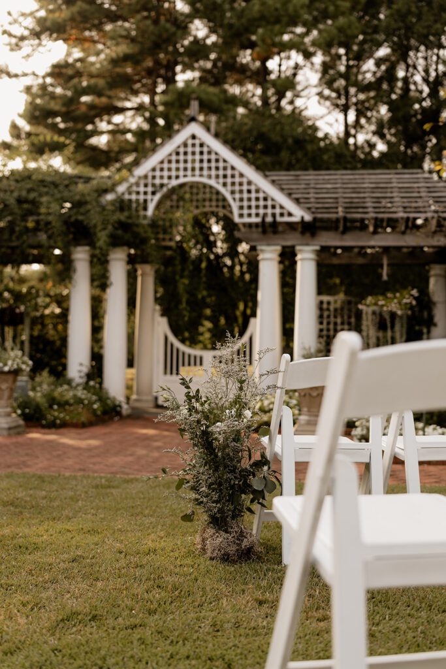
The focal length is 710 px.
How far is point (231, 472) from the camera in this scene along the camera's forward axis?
3.77 metres

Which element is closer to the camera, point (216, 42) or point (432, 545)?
point (432, 545)

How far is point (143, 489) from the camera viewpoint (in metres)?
5.77

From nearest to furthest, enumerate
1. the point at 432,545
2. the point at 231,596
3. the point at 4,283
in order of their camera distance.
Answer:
the point at 432,545
the point at 231,596
the point at 4,283

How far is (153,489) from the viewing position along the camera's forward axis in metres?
5.76

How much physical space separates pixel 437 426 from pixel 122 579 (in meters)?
6.30

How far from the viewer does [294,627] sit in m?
1.86

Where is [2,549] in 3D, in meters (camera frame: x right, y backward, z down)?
(-1.23, -3.92, 1.19)

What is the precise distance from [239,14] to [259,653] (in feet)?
60.2

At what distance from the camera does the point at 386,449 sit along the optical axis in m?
3.89

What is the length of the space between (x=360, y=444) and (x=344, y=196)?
773 centimetres

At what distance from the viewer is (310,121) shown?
19891 millimetres

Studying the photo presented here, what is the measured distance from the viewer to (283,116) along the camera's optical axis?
723 inches

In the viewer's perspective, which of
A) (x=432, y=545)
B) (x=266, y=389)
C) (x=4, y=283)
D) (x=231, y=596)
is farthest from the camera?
(x=4, y=283)

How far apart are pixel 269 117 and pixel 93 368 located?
26.6 ft

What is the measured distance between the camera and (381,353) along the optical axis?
5.15 ft

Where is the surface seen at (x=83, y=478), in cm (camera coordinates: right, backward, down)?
(-123, -621, 127)

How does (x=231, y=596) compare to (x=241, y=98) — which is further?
(x=241, y=98)

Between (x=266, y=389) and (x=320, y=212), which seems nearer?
(x=266, y=389)

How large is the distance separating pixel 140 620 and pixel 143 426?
7849mm

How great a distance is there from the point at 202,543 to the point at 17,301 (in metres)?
12.5

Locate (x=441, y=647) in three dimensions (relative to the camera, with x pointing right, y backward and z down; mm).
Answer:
(837, -2713, 1202)

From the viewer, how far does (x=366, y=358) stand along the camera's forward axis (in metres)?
1.56
